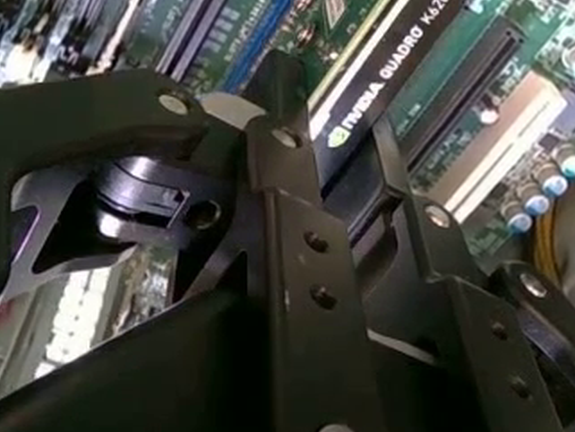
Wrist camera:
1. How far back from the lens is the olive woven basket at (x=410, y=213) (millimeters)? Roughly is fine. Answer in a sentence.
I can't find the olive woven basket in this picture.
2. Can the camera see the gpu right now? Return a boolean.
true
